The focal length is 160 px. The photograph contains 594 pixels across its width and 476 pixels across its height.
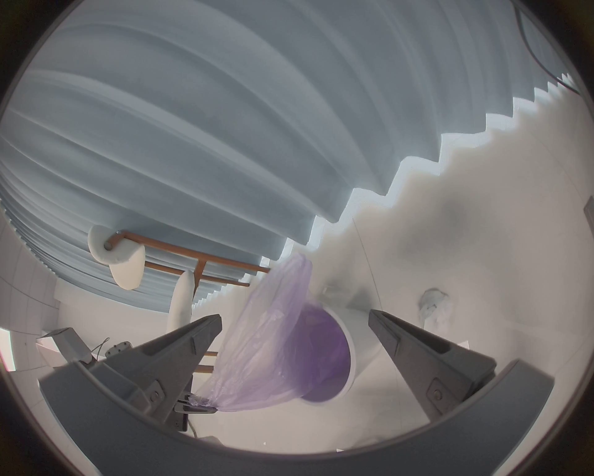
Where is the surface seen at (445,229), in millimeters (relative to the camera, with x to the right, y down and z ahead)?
(402, -26, 339)

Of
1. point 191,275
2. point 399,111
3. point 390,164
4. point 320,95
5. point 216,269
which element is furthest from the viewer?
point 216,269

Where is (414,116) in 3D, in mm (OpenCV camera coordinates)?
(295, -307, 286)

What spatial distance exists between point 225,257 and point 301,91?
0.698 meters

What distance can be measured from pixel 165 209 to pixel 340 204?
608 millimetres

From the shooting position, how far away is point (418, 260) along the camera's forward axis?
0.374 m

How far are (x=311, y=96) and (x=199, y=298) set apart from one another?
181.8cm

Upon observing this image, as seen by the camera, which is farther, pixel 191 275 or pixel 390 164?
pixel 191 275

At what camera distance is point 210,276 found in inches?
32.31

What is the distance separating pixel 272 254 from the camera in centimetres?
76.1

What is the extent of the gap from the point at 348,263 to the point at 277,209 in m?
0.307

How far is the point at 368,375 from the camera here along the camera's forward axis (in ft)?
1.152

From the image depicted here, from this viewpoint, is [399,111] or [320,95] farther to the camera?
[399,111]

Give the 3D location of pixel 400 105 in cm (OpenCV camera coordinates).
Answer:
(25.5, -32.9, 28.0)

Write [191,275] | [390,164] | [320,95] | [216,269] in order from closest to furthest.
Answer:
[320,95] < [390,164] < [191,275] < [216,269]

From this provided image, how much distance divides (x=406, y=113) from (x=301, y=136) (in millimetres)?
285

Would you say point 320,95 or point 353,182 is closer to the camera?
point 320,95

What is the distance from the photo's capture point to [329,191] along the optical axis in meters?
0.505

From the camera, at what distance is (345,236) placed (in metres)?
0.580

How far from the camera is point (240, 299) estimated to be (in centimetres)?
96.9

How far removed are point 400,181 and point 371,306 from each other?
0.423m

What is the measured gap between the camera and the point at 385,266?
440 millimetres

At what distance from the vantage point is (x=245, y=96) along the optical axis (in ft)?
0.891
